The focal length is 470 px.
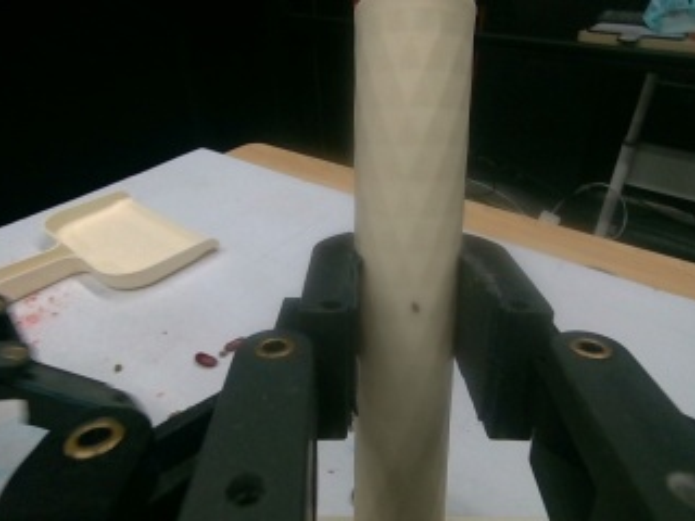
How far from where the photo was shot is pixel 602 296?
0.390 metres

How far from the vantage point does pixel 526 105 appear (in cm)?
171.5

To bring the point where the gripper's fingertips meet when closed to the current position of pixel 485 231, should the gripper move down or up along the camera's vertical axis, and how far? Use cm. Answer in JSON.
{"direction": "up", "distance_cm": 3.8}

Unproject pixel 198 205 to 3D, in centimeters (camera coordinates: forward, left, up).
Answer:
(54.7, 16.9, 6.3)

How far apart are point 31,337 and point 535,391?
40.5cm

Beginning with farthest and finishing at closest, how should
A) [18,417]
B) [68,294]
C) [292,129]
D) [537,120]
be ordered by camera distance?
[537,120] > [292,129] > [68,294] > [18,417]

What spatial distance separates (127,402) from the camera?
157 millimetres

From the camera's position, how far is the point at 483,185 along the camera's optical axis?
2.012 meters

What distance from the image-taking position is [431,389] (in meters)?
0.095

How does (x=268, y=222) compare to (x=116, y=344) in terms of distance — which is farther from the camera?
(x=268, y=222)

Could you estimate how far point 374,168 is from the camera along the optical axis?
0.287 ft

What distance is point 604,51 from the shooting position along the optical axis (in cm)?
94.4

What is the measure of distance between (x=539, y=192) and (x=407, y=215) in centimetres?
188.8

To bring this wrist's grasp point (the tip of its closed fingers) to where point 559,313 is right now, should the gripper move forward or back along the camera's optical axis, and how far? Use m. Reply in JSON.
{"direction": "forward", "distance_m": 0.260}

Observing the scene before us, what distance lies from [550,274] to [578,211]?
1.462 m

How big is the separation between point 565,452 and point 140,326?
0.368m

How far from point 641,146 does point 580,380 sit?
5.533 feet

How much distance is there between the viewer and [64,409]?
15.0 cm

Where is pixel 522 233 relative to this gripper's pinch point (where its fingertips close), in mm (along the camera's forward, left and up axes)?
(392, -176, 36)

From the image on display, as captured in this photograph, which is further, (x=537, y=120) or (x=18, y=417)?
(x=537, y=120)

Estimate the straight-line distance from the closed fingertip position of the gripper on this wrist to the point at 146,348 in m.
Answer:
0.301

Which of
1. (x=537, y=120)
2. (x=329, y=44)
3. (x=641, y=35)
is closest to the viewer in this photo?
(x=641, y=35)

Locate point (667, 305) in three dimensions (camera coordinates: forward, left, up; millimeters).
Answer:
(376, -264, -37)

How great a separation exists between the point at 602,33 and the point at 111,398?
1275mm

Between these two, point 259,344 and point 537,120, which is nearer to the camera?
point 259,344

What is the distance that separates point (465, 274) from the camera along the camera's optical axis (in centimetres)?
9.0

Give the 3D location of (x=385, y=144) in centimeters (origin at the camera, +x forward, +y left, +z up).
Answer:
(8.5, -0.7, 2.1)
